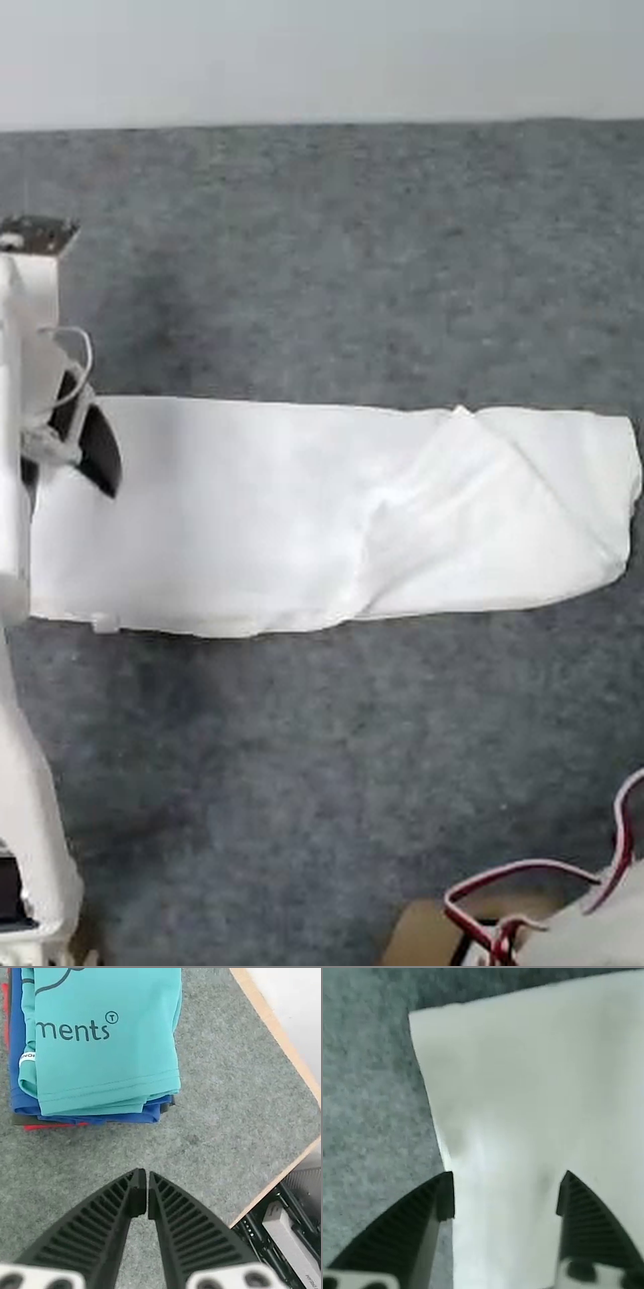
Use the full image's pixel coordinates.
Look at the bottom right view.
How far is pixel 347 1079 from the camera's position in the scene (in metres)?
0.13

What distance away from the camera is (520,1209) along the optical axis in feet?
0.53

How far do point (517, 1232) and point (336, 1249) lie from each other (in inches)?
4.00

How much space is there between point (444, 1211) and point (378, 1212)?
2.16 inches

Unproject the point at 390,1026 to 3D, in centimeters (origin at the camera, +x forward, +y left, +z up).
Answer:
(11.8, 3.6, 4.0)

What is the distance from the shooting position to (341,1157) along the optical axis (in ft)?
0.46

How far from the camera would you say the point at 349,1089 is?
0.418ft

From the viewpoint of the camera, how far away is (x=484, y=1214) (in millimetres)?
162

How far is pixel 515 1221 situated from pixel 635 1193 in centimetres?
6.5

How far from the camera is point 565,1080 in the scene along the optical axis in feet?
0.44

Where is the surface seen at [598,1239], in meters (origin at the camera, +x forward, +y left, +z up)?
(0.089, -0.033, -0.032)

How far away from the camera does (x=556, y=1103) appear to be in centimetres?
13.7

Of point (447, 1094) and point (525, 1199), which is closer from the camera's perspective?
point (447, 1094)

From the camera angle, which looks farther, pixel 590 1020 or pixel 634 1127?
pixel 634 1127

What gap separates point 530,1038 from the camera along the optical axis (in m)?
0.12

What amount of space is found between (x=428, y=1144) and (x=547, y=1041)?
0.07 m

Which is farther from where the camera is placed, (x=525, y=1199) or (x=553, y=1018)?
(x=525, y=1199)
